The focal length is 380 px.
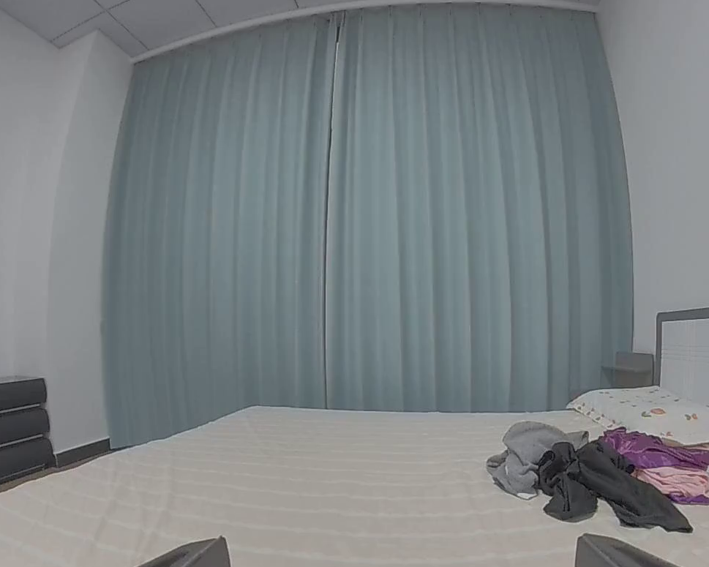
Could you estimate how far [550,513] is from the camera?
53.4cm

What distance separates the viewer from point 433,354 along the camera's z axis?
6.268 ft

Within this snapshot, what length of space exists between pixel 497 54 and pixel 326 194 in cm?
135.0

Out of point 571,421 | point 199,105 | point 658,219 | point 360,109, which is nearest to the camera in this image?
point 571,421

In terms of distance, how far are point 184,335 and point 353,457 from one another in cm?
166.6

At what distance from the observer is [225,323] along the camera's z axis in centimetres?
218.8

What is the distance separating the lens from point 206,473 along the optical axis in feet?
2.692

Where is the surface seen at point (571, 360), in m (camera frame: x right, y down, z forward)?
(1.146, 0.376, 1.780)

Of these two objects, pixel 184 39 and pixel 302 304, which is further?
pixel 184 39

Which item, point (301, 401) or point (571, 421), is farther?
point (301, 401)

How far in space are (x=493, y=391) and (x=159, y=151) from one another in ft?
8.535

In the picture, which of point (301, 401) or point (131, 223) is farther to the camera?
point (131, 223)

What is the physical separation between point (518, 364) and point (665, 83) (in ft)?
5.225

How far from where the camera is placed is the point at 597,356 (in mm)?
1758

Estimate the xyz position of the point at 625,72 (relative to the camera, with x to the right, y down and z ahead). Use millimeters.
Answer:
(1462, -1277, 1737)

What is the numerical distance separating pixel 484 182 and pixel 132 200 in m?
2.253

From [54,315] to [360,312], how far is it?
6.224 feet

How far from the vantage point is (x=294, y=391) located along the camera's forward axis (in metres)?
2.040

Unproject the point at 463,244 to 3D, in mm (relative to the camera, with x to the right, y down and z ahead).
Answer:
(566, -215, 1962)

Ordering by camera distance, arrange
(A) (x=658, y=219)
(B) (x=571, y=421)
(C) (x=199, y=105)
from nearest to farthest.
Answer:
(B) (x=571, y=421), (A) (x=658, y=219), (C) (x=199, y=105)

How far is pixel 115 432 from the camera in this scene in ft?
7.512

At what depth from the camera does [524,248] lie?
1896mm

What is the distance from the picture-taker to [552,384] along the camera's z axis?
177.0 cm
